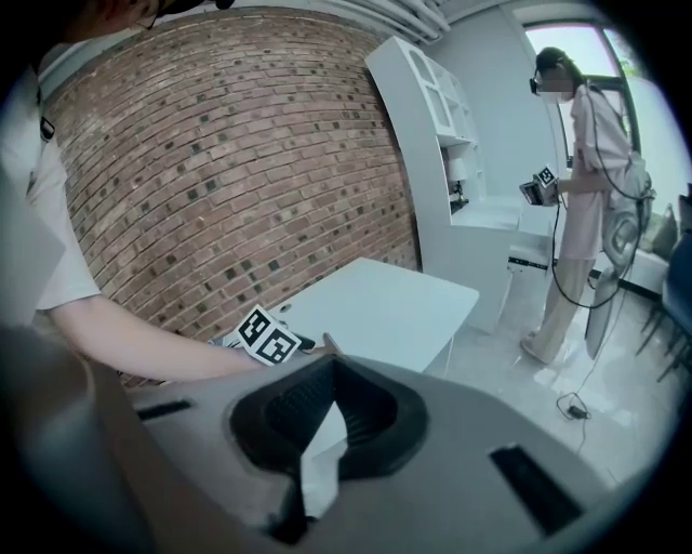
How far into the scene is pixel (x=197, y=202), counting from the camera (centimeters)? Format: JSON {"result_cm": 47}
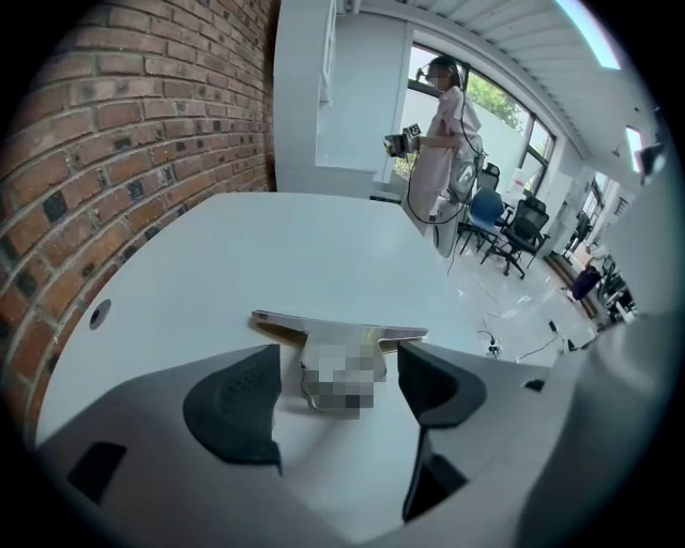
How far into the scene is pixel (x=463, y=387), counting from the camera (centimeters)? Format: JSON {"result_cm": 4}
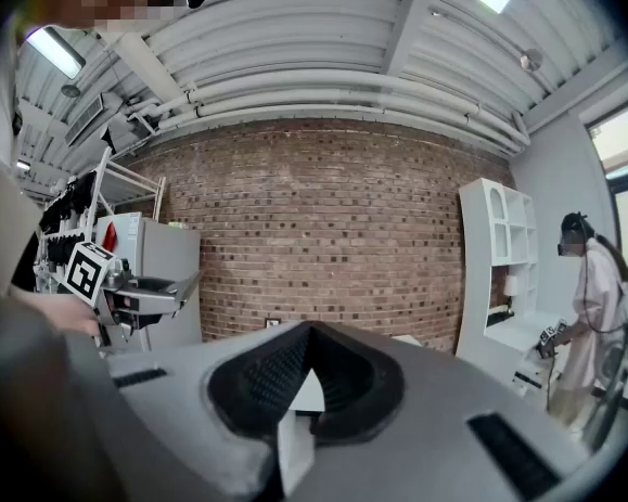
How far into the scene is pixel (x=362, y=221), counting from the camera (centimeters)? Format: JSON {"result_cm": 113}
